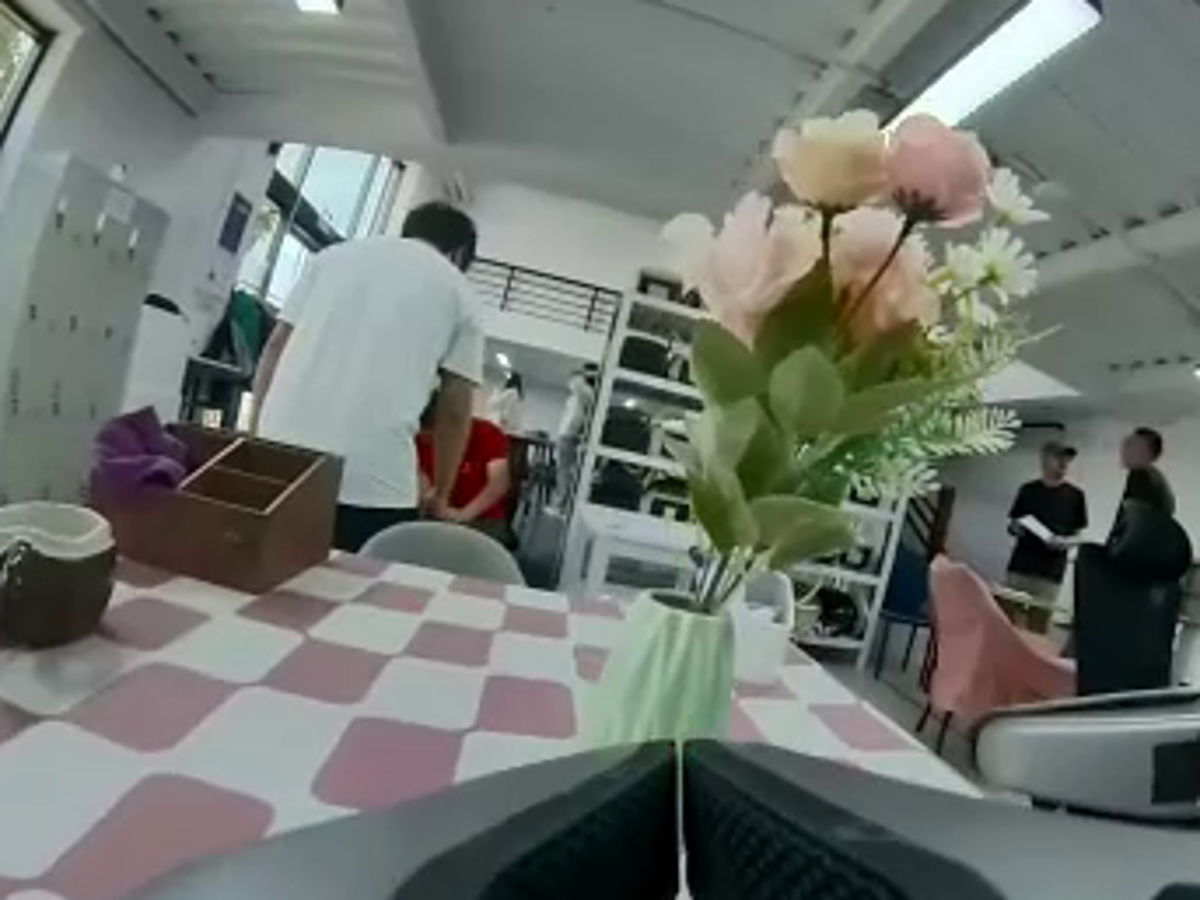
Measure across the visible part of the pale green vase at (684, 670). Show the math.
Real span ≈ 4.7 cm
Edges: (608, 665), (733, 674)
Apparent span = √((733 - 608)² + (674 - 665)²) = 125 px
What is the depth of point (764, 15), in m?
1.739
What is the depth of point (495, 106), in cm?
267.7
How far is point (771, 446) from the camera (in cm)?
17.3
